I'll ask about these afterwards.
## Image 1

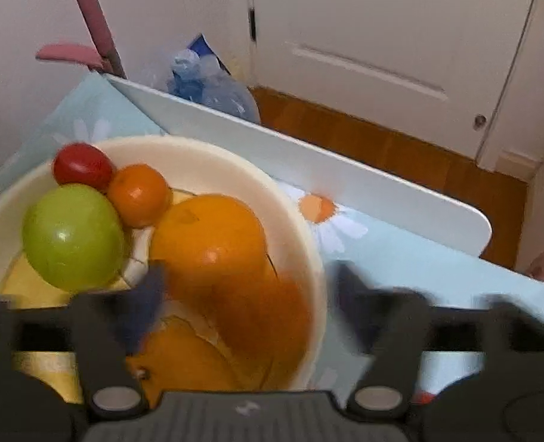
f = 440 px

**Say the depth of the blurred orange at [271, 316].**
About 19.2 centimetres.

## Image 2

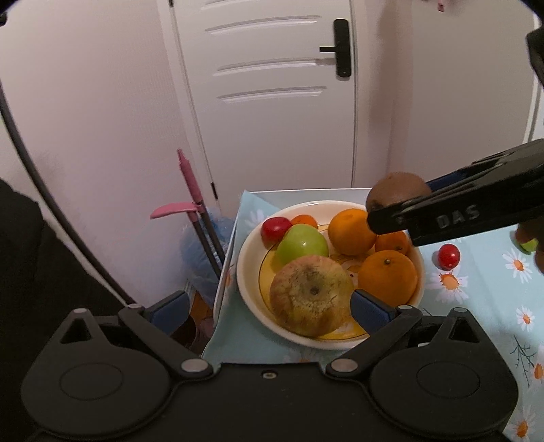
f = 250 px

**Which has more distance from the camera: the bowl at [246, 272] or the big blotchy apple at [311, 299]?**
The bowl.

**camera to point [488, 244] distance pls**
About 28.0 centimetres.

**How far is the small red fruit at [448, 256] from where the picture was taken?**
About 25.5 centimetres.

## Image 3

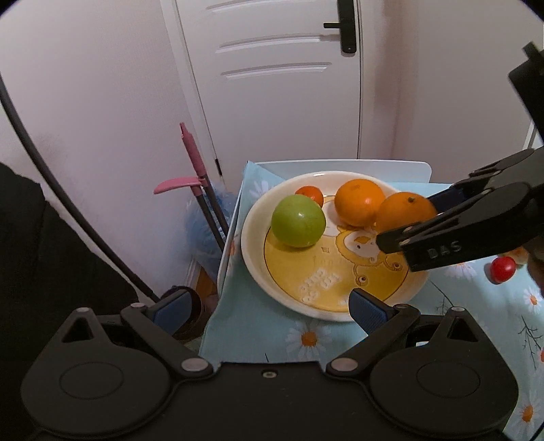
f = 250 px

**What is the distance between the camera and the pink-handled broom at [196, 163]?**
About 46.1 centimetres.

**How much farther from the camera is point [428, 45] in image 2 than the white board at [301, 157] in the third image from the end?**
28.7 centimetres.

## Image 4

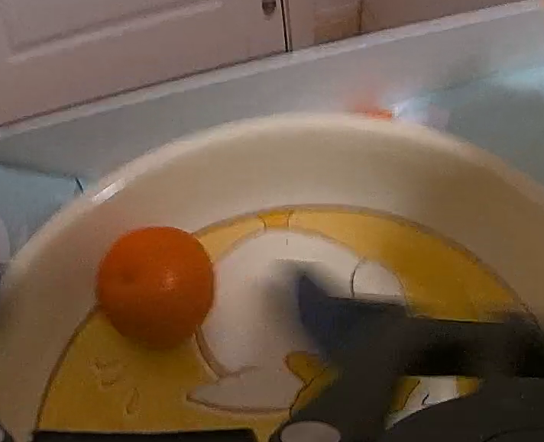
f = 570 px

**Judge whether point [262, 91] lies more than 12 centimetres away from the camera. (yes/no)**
Yes.

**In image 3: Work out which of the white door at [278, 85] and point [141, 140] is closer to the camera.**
Point [141, 140].

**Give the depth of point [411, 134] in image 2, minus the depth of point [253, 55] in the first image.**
-51.2 centimetres.

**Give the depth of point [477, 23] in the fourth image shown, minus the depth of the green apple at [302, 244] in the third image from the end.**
-4.3 centimetres.

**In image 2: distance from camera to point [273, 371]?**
About 6.1 centimetres.

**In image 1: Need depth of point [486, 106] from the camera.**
About 111.6 centimetres.

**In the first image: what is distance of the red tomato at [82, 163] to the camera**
About 23.1 centimetres.

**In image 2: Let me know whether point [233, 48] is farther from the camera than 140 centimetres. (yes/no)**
No.

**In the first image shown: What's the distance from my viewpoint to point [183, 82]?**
About 86.0 centimetres.

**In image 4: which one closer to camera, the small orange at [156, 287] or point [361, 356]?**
Point [361, 356].

